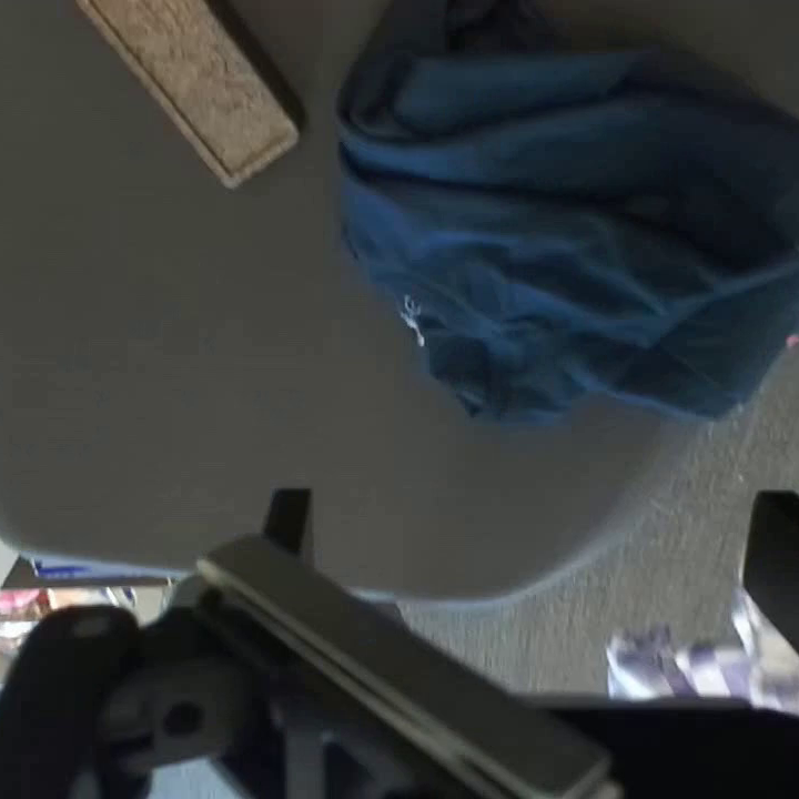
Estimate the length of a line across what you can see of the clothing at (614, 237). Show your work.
Physical size ≈ 19.6 cm
Endpoints: (550, 419), (678, 59)
Size in the image = sqrt((678 - 550)^2 + (419 - 59)^2) = 382 px
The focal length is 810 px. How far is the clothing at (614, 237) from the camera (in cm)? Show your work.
Distance = focal length * physical size / size in the image = 810 * 19.6 / 382 = 41.6 cm
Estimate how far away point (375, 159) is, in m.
0.40
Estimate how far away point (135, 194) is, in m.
0.46
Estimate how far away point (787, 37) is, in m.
0.39
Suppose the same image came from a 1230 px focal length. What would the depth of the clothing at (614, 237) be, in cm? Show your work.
Distance = focal length * physical size / size in the image = 1230 * 19.6 / 382 = 63.1 cm
